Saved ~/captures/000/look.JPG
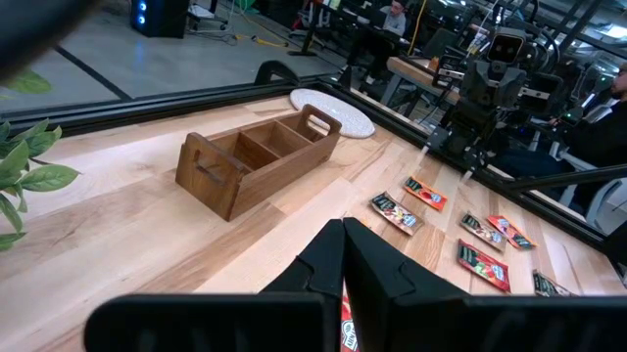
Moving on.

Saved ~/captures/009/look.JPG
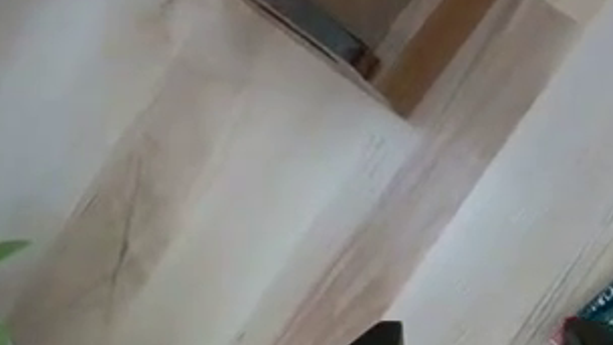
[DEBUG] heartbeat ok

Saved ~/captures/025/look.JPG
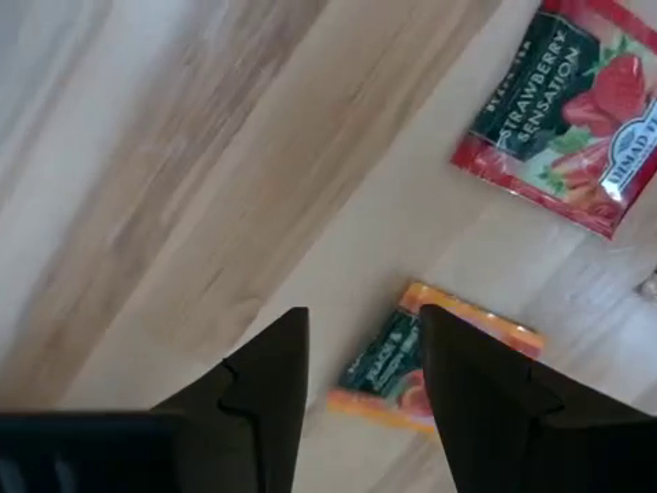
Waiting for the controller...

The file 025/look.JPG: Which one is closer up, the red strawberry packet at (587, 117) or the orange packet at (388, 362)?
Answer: Going with the red strawberry packet.
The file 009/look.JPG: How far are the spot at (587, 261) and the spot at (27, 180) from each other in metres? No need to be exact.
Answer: Roughly 0.2 m in a straight line.
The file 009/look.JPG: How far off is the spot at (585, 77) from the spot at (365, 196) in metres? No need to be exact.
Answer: Approximately 0.1 m.
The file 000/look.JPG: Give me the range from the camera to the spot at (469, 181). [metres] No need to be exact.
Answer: 0.7 m.
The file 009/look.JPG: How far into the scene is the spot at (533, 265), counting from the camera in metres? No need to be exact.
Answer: That's 0.2 m.
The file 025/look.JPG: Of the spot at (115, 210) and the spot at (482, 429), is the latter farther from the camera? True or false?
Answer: False
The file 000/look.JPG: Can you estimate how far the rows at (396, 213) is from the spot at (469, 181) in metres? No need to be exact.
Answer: Best guess: 0.3 m.
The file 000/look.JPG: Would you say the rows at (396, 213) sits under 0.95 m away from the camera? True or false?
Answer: True
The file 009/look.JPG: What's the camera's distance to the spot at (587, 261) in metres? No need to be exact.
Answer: Somewhere near 0.2 m.
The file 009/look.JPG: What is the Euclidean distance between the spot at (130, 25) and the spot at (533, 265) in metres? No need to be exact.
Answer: It's about 0.2 m.
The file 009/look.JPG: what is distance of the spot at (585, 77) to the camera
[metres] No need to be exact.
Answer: Estimated at 0.2 m.
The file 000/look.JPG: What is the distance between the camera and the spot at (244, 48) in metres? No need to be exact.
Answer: Estimated at 3.9 m.
